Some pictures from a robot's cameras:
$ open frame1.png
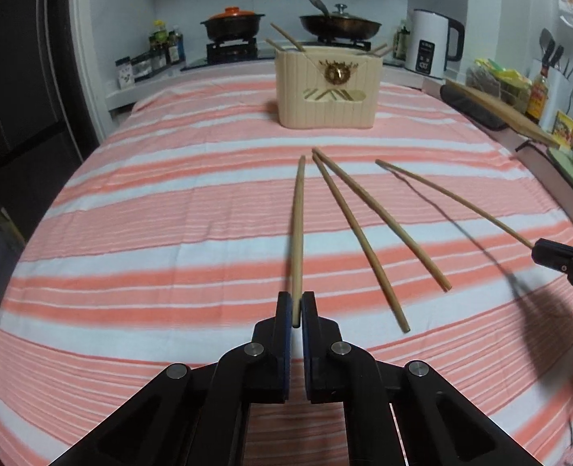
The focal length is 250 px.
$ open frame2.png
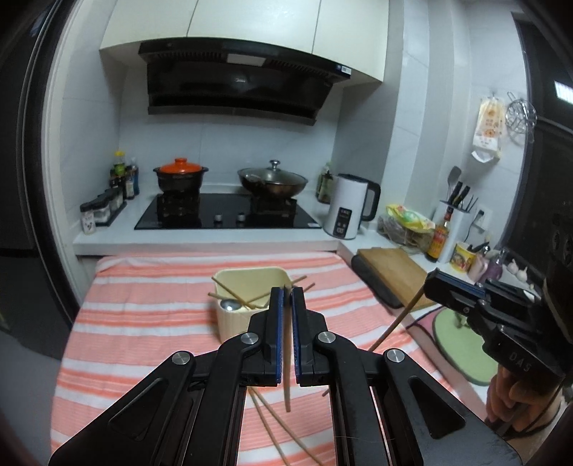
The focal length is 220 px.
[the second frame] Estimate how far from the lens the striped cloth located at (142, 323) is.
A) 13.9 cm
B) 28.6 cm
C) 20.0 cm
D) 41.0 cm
D) 41.0 cm
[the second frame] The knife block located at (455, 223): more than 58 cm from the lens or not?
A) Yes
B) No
A) Yes
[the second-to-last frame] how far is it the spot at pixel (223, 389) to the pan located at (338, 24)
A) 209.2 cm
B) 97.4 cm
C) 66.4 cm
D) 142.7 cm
B) 97.4 cm
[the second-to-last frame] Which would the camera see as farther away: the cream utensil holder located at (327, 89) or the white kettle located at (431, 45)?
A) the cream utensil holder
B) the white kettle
B) the white kettle
